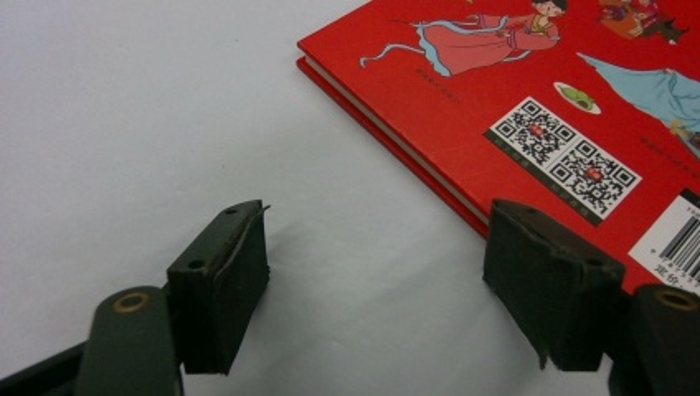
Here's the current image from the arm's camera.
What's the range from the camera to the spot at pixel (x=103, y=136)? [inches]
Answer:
The depth is 5.0 in.
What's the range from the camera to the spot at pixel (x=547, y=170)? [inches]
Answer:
The depth is 3.8 in.
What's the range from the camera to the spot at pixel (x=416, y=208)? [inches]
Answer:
The depth is 4.5 in.
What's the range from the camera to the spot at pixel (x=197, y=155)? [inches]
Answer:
The depth is 4.8 in.
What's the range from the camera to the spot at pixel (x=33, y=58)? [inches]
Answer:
The depth is 5.7 in.
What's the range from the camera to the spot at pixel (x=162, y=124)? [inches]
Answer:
The depth is 5.1 in.
